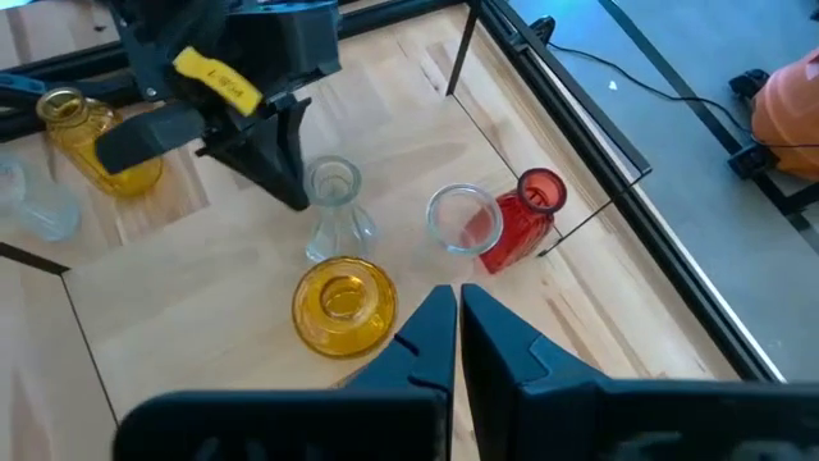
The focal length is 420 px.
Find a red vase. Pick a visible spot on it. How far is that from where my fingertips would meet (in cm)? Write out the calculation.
Where the fingertips would meet: pixel (457, 301), depth ≈ 10.9 cm
Red vase: pixel (530, 204), depth ≈ 29.8 cm
Ahead = object depth - fingertip depth = 29.8 - 10.9 = 18.9 cm
Right of the fingertips ≈ 7.0 cm
Down from the fingertips ≈ -3.7 cm
Distance = √(ahead² + right² + down²) = √(18.9² + 7.0² + (-3.7)²) = 20.5 cm
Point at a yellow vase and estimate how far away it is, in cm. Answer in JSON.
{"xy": [78, 117], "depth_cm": 34.1}
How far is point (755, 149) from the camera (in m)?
1.534
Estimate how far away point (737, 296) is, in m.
1.408
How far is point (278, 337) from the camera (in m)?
0.347
